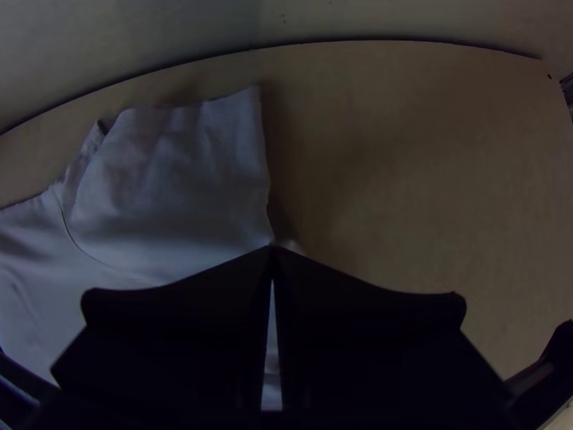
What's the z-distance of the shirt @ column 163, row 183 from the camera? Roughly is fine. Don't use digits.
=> sixteen centimetres
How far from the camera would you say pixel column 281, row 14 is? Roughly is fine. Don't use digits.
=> sixteen centimetres
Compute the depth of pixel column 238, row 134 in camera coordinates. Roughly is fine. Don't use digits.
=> sixteen centimetres
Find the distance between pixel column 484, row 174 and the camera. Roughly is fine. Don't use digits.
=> seventeen centimetres
